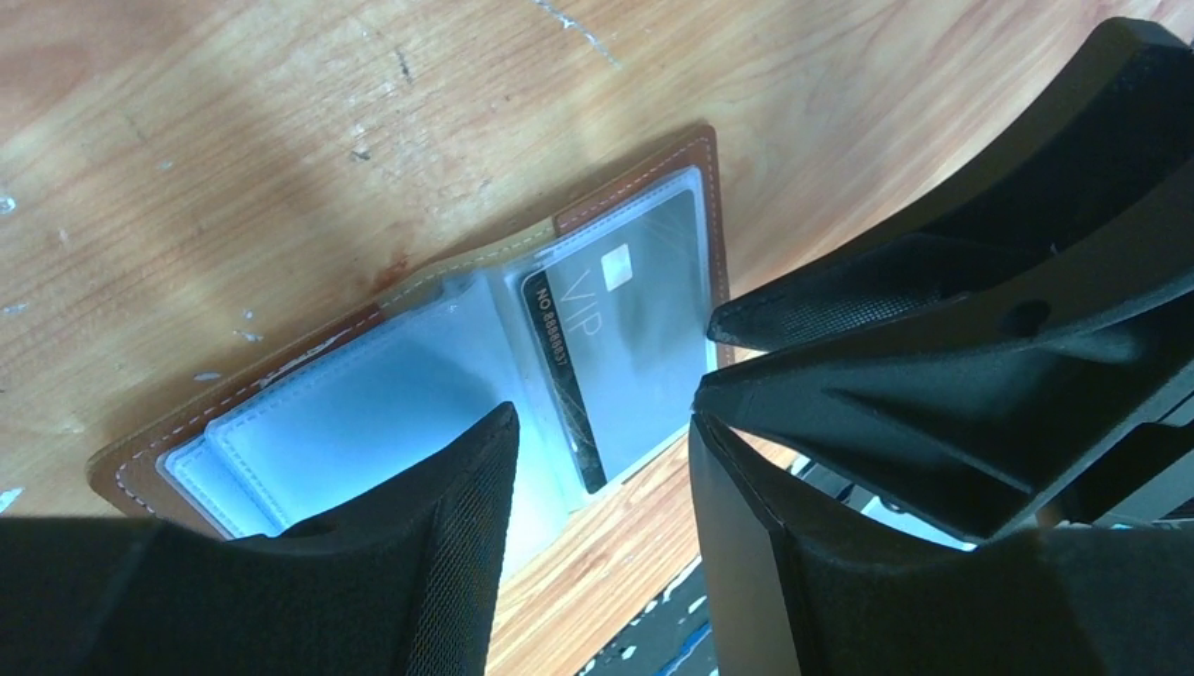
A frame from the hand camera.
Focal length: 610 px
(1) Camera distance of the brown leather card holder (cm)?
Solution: 11.0 centimeters.
